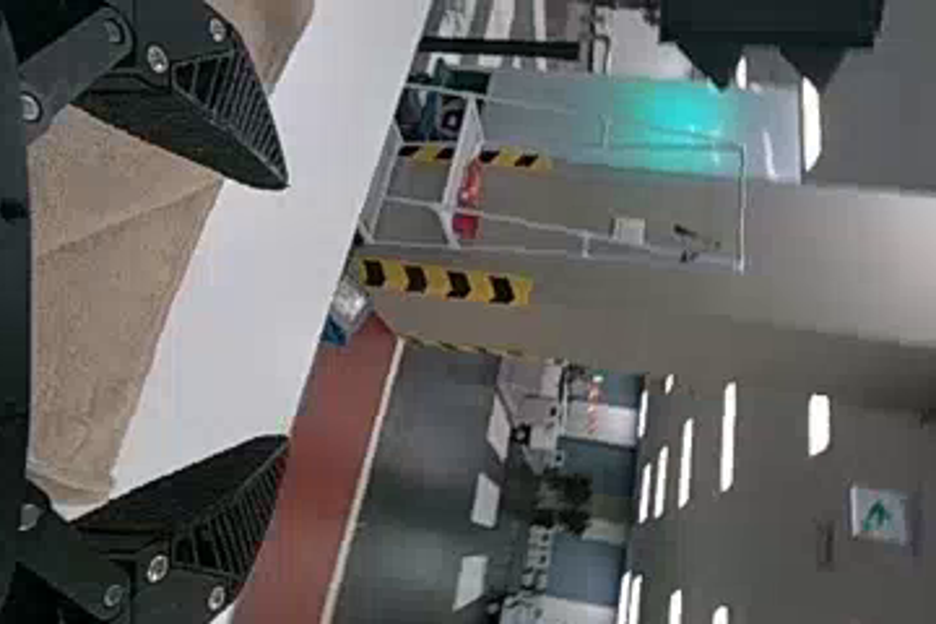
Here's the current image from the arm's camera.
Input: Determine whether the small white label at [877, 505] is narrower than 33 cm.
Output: yep
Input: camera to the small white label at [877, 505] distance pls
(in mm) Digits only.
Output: 2692
